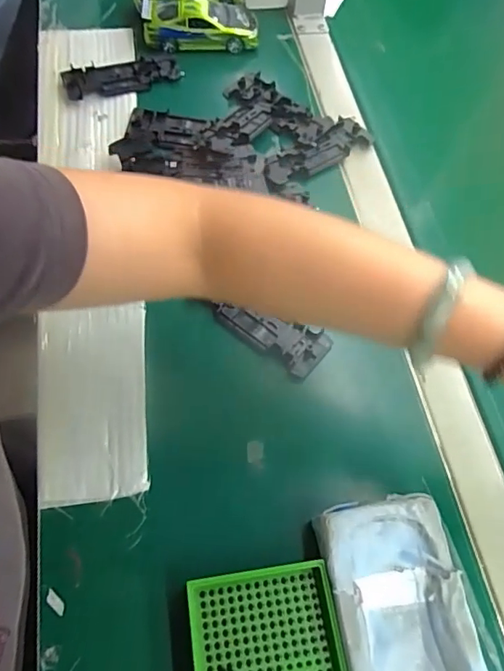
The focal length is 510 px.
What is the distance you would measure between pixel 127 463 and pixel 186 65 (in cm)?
45.4

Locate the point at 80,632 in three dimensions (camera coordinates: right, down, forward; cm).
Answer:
(-11.1, 19.2, 32.2)

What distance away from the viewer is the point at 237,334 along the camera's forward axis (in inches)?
16.76

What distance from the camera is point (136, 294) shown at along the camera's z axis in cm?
30.3

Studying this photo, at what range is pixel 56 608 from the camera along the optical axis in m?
0.33

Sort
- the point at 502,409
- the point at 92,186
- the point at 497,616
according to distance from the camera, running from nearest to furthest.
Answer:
the point at 92,186, the point at 497,616, the point at 502,409

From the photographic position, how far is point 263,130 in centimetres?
53.4

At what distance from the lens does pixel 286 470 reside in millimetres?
415

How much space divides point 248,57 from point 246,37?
0.067ft

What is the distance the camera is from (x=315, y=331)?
41.9 cm

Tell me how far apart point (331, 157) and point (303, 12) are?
23.0 cm

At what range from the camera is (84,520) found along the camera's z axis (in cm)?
35.1

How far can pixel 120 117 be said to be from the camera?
55.6 centimetres

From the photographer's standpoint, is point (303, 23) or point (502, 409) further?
point (303, 23)

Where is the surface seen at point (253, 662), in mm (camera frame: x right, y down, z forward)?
(1, 202, 309)

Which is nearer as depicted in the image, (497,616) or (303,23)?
(497,616)

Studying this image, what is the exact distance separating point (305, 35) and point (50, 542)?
1.978 ft

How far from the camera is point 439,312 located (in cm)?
26.7

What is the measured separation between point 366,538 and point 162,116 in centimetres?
44.4

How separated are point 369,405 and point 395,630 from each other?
0.16 metres

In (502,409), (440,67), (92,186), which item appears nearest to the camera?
(92,186)

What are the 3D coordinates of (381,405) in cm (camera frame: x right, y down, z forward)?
(10.6, 5.7, 41.4)

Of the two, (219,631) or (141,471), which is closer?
(219,631)
